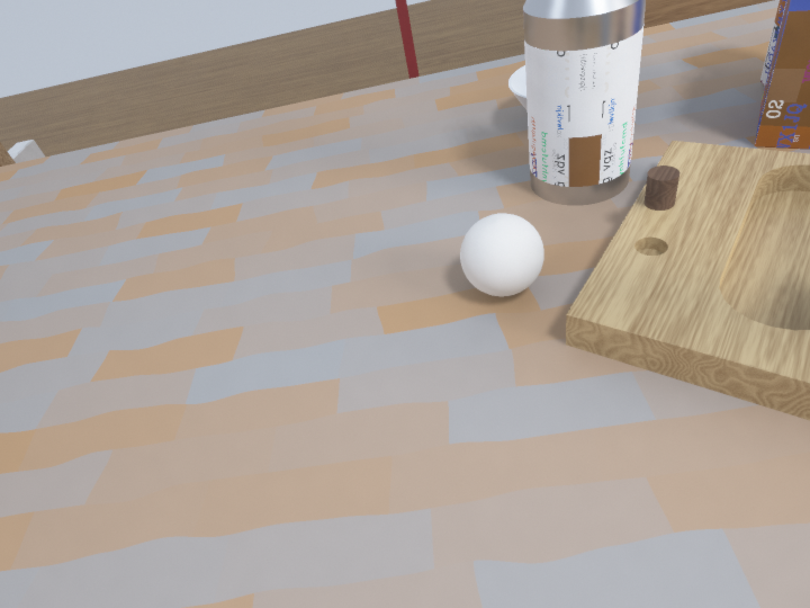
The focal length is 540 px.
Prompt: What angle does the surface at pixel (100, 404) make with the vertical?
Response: 90 degrees

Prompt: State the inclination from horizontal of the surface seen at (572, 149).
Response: 90 degrees

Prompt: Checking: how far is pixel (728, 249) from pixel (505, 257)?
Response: 116 millimeters

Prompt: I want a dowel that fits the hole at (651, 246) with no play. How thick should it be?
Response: 17 millimeters

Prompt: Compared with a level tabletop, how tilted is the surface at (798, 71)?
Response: 90 degrees

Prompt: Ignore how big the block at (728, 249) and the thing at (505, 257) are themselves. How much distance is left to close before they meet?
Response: 27 millimeters

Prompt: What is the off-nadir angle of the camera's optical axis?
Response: 49 degrees

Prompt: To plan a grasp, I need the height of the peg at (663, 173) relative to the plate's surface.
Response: 20 millimeters

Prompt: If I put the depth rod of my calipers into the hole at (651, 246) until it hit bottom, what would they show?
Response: 8 millimeters

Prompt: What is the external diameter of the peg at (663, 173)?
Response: 17 millimeters

